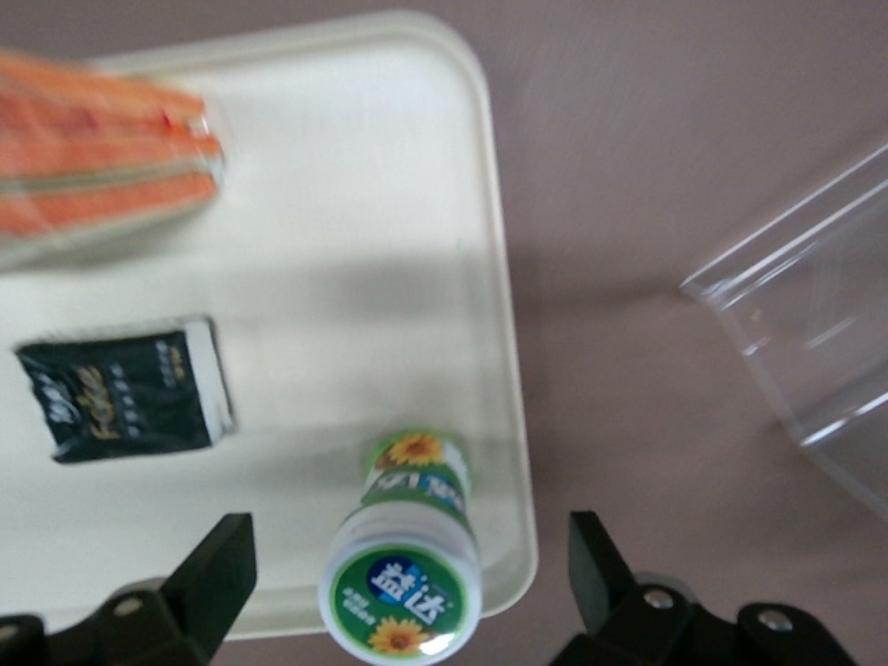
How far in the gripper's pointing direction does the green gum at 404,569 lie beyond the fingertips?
0.5 inches.
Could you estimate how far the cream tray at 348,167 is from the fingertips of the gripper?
The fingertips are 5.6 inches from the cream tray at 348,167.
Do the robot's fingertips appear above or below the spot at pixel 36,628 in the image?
The robot's fingertips appear above the spot at pixel 36,628 in the image.
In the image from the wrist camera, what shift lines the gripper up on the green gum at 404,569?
Move the gripper 0.2 inches left and 0.9 inches down.
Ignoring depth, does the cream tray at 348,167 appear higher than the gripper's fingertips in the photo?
Yes.
